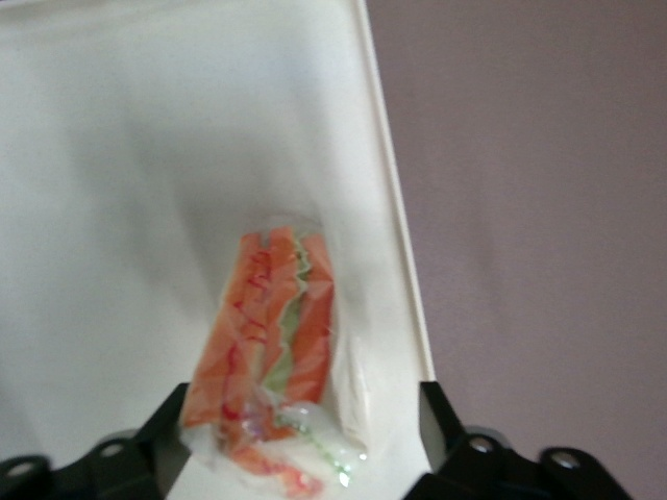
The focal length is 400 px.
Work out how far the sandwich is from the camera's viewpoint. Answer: Around 14.0 cm.
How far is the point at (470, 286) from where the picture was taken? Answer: Around 22.2 cm.
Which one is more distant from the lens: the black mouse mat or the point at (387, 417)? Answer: I don't see the black mouse mat anywhere in the frame.
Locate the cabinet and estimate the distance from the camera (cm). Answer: I'd need a view that shows the cabinet, and this one doesn't.
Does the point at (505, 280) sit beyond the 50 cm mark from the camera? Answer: No.
